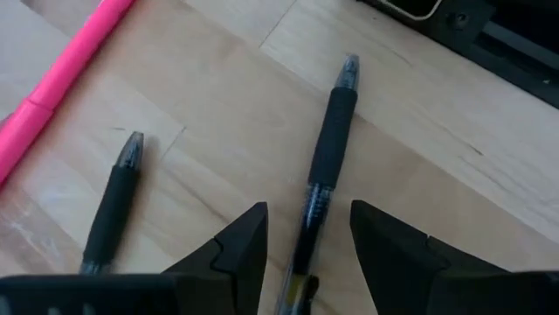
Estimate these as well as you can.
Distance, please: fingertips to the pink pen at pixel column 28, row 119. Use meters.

0.135 meters

